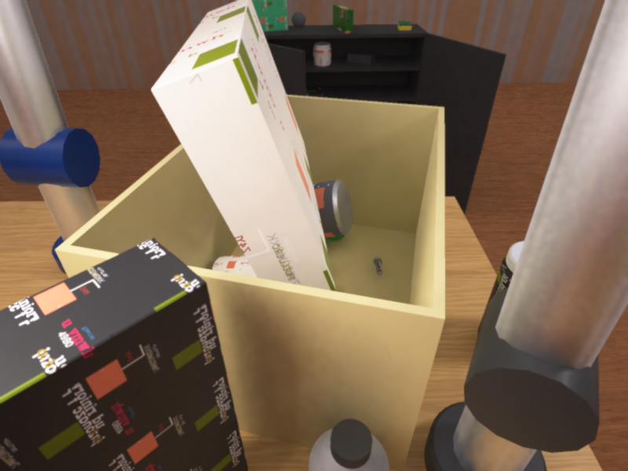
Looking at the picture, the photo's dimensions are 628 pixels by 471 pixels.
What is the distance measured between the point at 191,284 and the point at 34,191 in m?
2.485

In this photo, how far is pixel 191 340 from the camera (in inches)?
8.94

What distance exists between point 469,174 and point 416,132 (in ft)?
4.565

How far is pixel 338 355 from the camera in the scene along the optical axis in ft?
1.037

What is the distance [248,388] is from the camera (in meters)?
0.379

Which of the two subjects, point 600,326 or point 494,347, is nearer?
point 600,326

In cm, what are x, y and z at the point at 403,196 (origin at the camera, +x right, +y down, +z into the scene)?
(14.6, -6.3, 66.6)

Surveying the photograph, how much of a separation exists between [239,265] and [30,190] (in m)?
2.229

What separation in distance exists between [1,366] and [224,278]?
5.63 inches

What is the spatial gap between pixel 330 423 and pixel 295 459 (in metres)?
0.067

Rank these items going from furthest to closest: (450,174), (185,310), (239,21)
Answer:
1. (450,174)
2. (239,21)
3. (185,310)

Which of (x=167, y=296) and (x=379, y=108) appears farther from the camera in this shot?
(x=379, y=108)

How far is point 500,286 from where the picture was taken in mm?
458

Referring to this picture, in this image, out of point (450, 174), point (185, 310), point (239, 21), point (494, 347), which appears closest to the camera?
point (185, 310)

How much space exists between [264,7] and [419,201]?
1575 mm

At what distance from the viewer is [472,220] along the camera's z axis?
1971mm

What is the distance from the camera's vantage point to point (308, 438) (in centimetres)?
40.6

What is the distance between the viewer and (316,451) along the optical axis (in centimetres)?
31.9

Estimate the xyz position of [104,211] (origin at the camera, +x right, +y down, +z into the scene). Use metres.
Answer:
(-0.188, -0.022, 0.369)

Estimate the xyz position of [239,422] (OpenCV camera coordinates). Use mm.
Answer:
(-77, 193, 423)

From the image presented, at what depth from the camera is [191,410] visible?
254 millimetres

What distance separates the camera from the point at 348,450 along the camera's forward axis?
28.8 cm

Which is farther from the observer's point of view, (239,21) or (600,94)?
(239,21)
